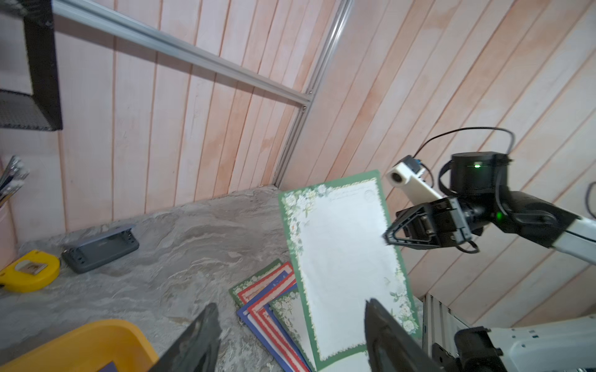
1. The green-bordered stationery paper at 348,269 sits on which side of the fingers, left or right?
right
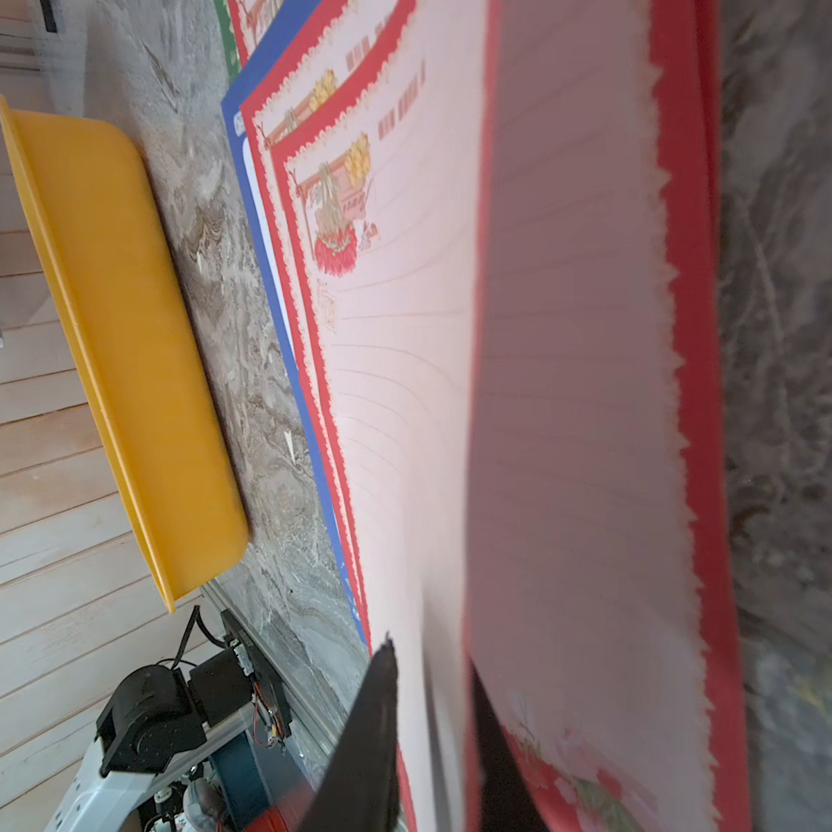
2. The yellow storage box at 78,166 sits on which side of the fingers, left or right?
left
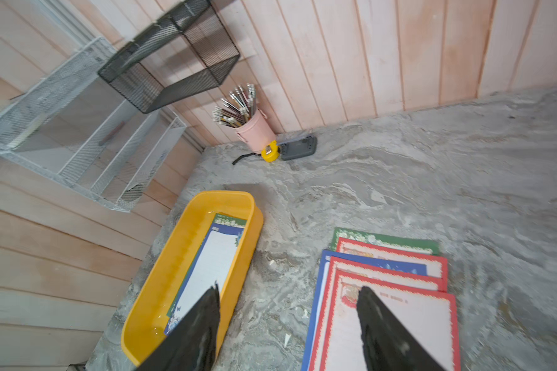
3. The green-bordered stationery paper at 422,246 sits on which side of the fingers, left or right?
right
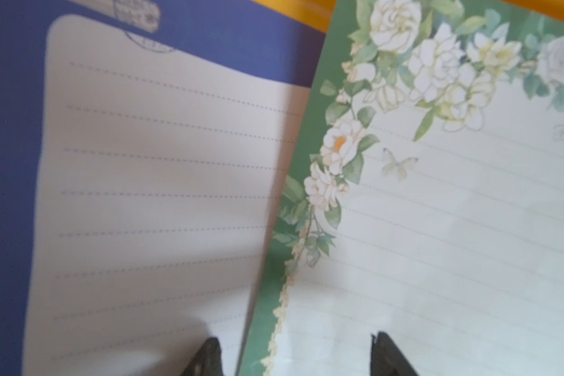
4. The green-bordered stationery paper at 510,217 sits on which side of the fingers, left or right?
right
